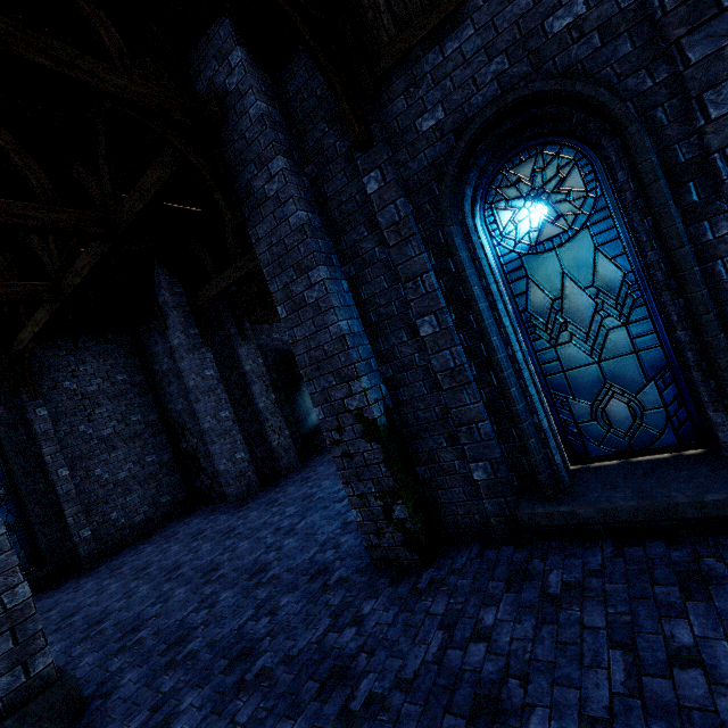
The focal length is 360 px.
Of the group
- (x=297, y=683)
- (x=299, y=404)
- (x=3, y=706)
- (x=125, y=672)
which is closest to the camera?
(x=297, y=683)

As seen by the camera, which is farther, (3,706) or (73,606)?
(73,606)

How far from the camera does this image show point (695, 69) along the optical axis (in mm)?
2988

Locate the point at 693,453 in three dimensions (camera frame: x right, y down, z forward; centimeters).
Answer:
(341, 92, 377)

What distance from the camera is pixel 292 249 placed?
4910 mm

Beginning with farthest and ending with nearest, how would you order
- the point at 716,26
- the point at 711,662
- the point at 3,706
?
the point at 3,706, the point at 716,26, the point at 711,662

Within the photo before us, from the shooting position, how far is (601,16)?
328 cm

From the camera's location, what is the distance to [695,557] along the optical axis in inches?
133

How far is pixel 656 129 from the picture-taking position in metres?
3.22

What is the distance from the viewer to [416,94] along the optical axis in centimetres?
421

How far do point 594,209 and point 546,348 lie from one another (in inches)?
61.2

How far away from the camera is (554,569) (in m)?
3.88

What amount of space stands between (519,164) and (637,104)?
3.68 ft

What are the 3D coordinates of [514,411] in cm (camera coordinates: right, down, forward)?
(166, 52, 401)

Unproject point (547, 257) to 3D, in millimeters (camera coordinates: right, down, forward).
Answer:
(2104, -1218, 4168)

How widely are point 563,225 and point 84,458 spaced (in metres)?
14.2

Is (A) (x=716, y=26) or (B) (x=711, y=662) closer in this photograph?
(B) (x=711, y=662)

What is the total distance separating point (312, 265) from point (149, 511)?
12.1m

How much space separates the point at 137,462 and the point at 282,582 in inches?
380

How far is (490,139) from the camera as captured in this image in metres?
3.85

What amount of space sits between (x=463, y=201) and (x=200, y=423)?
1121cm

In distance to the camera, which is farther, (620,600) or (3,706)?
(3,706)

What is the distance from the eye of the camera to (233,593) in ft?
19.6
